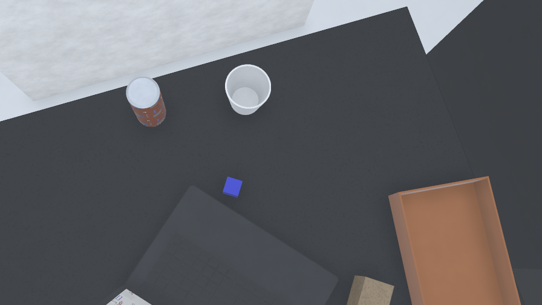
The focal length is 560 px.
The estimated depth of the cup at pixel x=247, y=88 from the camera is 104 centimetres.
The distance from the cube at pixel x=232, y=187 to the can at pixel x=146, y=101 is 21 centimetres.
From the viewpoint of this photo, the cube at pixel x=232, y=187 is 97 centimetres away.
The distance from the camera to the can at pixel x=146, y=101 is 88 centimetres.
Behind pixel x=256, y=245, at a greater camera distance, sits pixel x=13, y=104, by 74 centimetres.
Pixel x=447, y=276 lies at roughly 101 centimetres from the camera.
